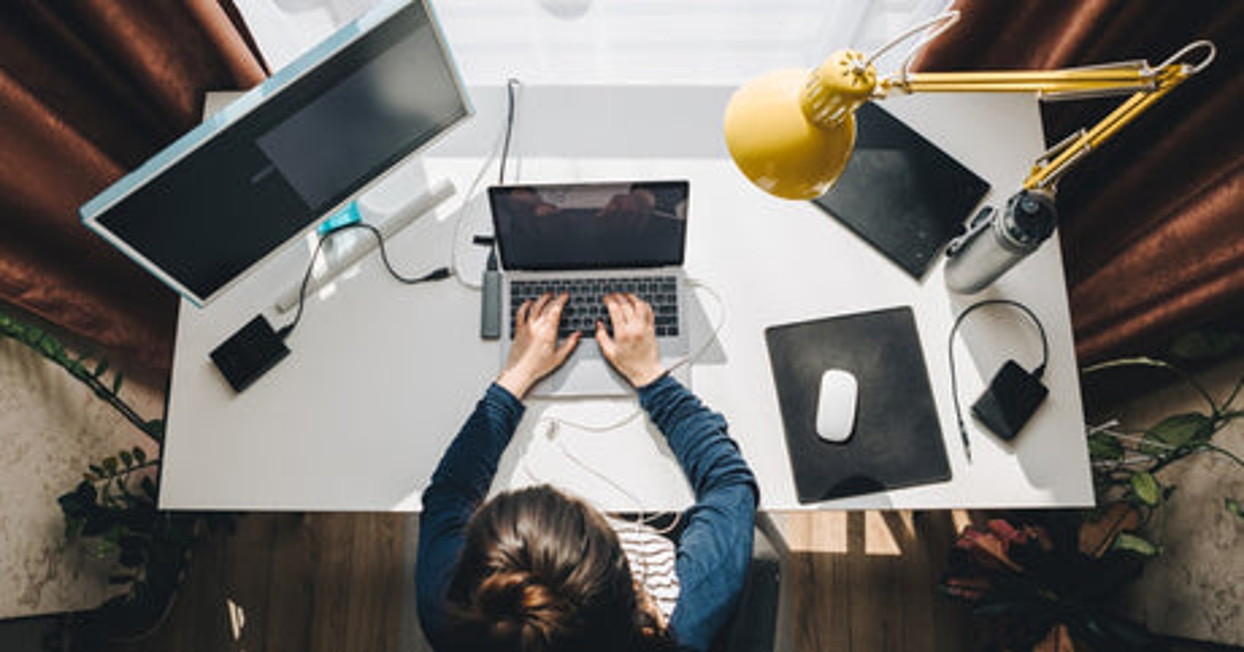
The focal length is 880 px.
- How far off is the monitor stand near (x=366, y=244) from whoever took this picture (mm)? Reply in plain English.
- The monitor stand near (x=366, y=244) sits 1397 mm from the camera.
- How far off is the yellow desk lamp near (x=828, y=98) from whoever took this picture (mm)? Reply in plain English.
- The yellow desk lamp near (x=828, y=98) sits 969 mm from the camera.
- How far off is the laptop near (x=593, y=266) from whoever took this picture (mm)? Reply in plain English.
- The laptop near (x=593, y=266) sits 1354 mm from the camera.
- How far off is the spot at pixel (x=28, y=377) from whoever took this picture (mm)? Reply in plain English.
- The spot at pixel (x=28, y=377) sits 1446 mm from the camera.
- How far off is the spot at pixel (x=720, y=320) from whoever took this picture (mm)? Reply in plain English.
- The spot at pixel (x=720, y=320) sits 1365 mm from the camera.
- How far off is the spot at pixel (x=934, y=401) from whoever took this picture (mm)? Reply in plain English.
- The spot at pixel (x=934, y=401) sits 1318 mm from the camera.
